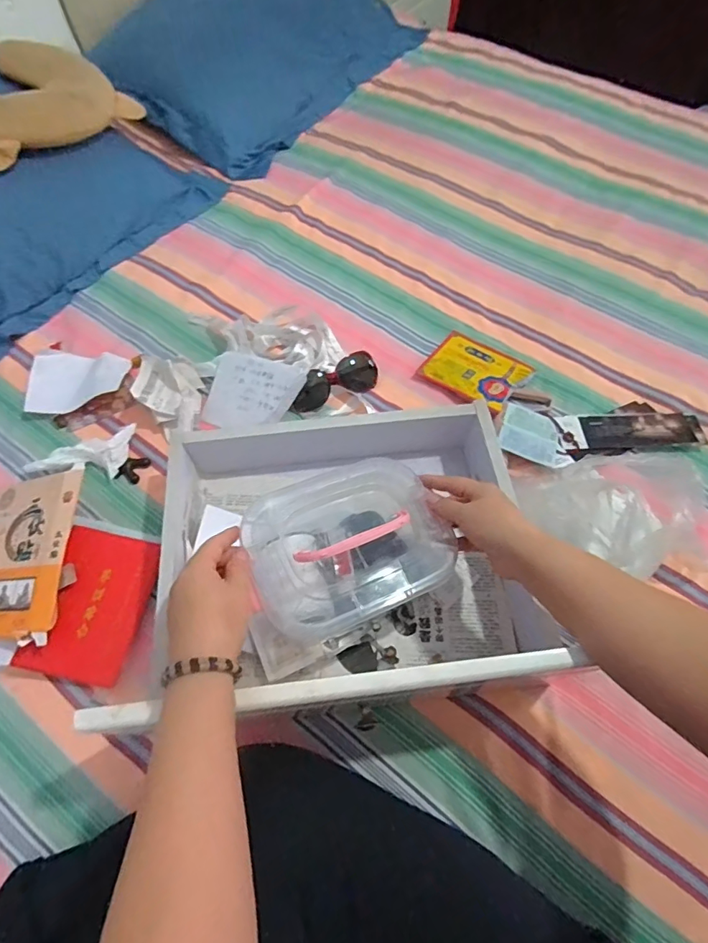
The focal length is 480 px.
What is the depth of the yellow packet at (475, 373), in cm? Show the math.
Endpoints: (417, 374), (533, 370)
Actual span ≈ 17.1 cm
Span in pixels = √((533 − 417)² + (374 − 370)²) = 116 px
Distance = focal length × actual span / span in pixels = 480 × 17.1 / 116 = 70.8 cm
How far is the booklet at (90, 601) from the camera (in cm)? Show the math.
Endpoints: (120, 534), (59, 679)
Actual span ≈ 17.6 cm
Span in pixels = √((120 − 59)² + (679 − 534)²) = 157 px
Distance = focal length × actual span / span in pixels = 480 × 17.6 / 157 = 53.8 cm
